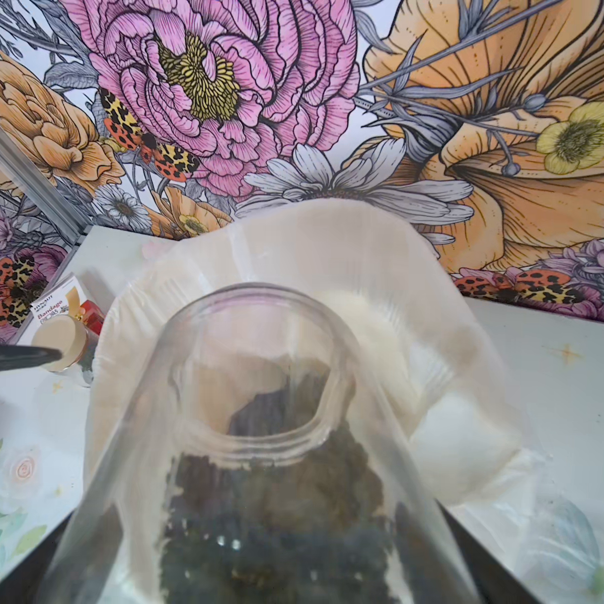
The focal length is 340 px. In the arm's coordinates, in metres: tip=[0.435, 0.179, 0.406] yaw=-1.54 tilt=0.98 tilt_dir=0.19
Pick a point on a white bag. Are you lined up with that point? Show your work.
White bag: at (329, 248)
Going straight down, the gripper lands at: (327, 514)
Offset right in the picture: about 0.032 m
Offset up in the picture: about 0.179 m
Picture right, in the arm's axes = (cos(yaw), sin(yaw)) = (cos(-1.54), sin(-1.54)) = (0.031, -1.000)
Picture up, in the arm's axes = (-sin(yaw), cos(yaw)) = (1.000, 0.031)
Move = offset right * picture right + offset up * picture up = 0.032 * (0.031, -1.000) + 0.179 * (1.000, 0.031) = (0.180, -0.026) m
Target = tip + move = (0.435, 0.179) + (0.180, -0.026) = (0.615, 0.153) m
Distance to move = sqrt(0.180^2 + (-0.026)^2) = 0.182 m
Lined up (within 0.02 m)? 0.182 >= 0.02, so no
